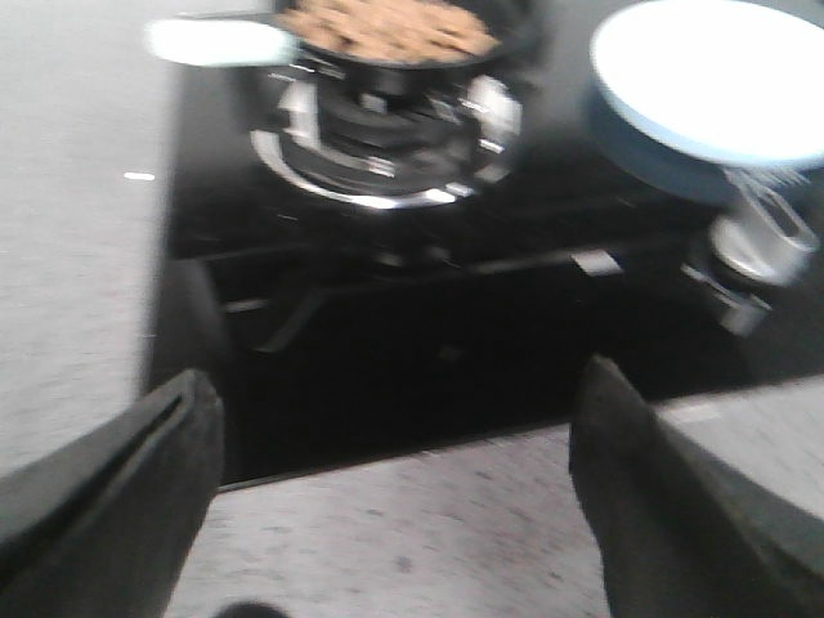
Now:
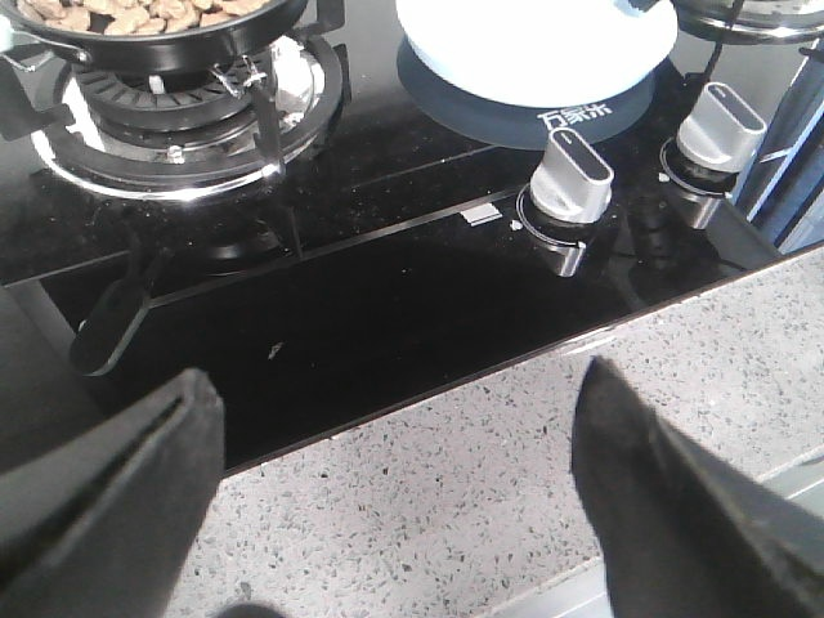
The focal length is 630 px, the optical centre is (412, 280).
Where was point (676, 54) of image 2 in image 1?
out of view
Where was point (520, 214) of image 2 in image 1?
[695, 261]
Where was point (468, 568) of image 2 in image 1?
hidden
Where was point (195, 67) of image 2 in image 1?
[416, 94]
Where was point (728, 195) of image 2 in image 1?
out of view
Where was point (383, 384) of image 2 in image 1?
[546, 398]
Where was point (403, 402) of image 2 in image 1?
[564, 418]
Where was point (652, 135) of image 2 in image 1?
out of view
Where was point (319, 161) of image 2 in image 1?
[502, 187]
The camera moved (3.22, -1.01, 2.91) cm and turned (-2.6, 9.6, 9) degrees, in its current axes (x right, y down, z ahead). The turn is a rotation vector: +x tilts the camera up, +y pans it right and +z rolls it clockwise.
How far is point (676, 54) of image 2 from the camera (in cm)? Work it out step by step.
Match in image 1: out of view, so can't triangulate
Estimated depth ≈ 42.4 cm
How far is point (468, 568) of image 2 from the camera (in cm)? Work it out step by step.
Match in image 1: hidden, so can't triangulate
Estimated depth ≈ 23.7 cm
